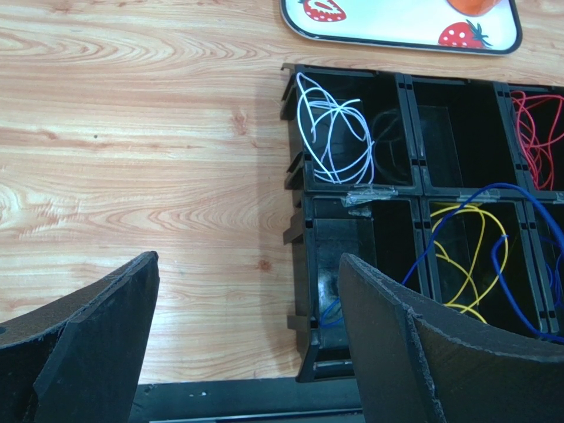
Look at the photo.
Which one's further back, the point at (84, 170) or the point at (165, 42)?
The point at (165, 42)
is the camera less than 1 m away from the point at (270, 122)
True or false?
True
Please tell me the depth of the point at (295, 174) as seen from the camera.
0.385 m
